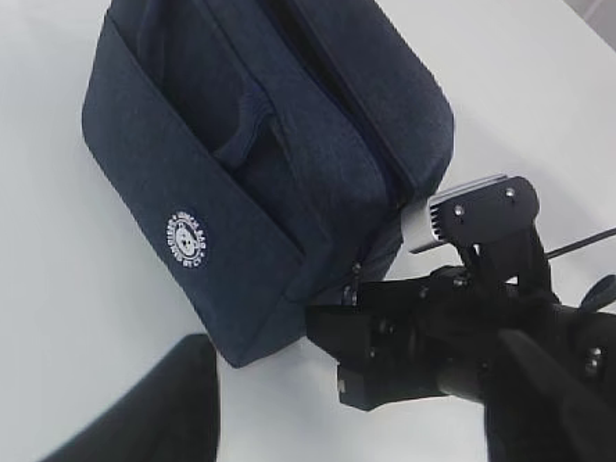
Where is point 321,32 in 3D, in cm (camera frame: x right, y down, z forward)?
(0.6, -9.6, 32.8)

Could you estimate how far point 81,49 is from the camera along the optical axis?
52.5 cm

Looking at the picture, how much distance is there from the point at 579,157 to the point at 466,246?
0.41m

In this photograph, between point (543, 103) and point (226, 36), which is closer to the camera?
point (226, 36)

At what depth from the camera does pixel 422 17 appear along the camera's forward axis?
0.69 metres

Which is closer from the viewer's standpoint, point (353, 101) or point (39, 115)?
point (353, 101)

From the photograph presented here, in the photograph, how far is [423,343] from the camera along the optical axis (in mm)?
307

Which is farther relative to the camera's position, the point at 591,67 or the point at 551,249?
the point at 591,67

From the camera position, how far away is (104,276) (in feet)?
1.41

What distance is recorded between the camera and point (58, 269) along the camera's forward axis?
16.69 inches

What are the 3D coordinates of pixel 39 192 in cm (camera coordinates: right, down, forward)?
(-17.1, -2.5, 44.8)

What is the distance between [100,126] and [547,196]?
38.5cm

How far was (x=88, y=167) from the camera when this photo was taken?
469mm

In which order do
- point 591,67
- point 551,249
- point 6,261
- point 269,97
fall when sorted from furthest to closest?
point 591,67 → point 551,249 → point 6,261 → point 269,97

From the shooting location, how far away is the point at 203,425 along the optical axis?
109 millimetres

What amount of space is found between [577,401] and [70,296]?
1.218 ft

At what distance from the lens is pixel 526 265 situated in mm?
295

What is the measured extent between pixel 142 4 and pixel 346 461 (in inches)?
11.14

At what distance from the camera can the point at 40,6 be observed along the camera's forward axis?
535 mm

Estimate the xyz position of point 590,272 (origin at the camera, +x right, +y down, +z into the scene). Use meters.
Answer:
(0.237, 0.035, 0.567)

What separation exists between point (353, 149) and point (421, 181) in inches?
1.33

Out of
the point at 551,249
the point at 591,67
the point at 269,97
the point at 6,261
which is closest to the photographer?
the point at 269,97

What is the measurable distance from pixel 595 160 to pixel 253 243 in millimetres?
446
